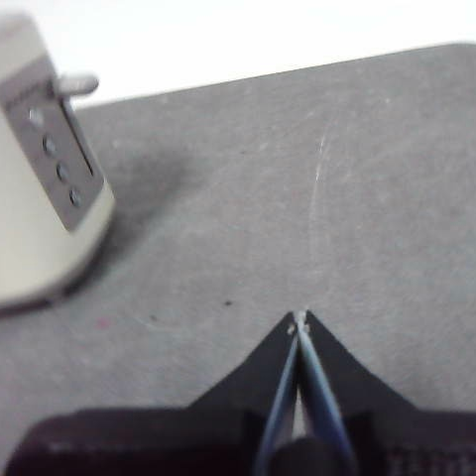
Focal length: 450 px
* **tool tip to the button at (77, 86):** 29.5 centimetres
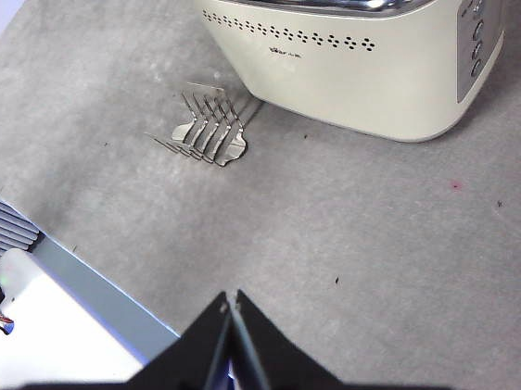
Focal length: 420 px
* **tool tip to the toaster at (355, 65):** 26.2 centimetres
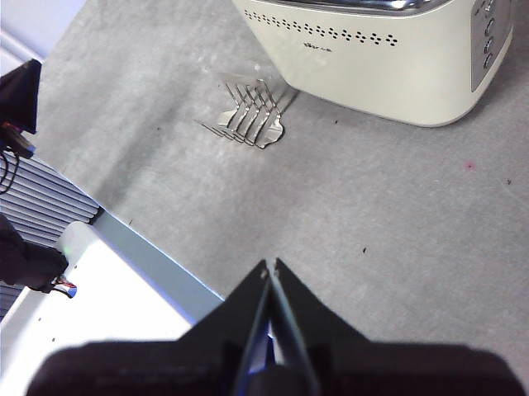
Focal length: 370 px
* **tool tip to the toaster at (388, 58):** 25.8 centimetres
